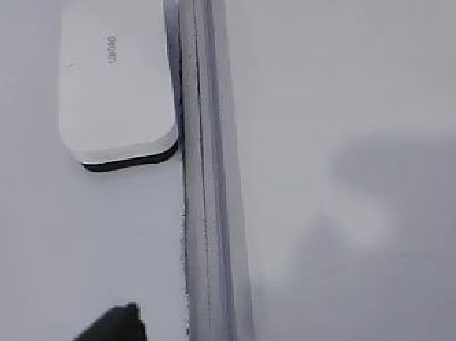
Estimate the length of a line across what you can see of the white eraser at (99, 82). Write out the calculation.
Real span ≈ 6.2 cm
Opposite edges: (59, 87), (170, 74)
Span in pixels = √((170 − 59)² + (87 − 74)²) = 112 px
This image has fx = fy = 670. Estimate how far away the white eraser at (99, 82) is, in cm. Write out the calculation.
Depth = focal length × real span ÷ span in pixels = 670 × 6.2 ÷ 112 = 37.1 cm
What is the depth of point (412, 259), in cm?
35.9
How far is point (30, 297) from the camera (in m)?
0.345
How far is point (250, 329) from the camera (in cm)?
34.0
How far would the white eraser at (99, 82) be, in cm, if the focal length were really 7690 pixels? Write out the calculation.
Depth = focal length × real span ÷ span in pixels = 7690 × 6.2 ÷ 112 = 425.7 cm
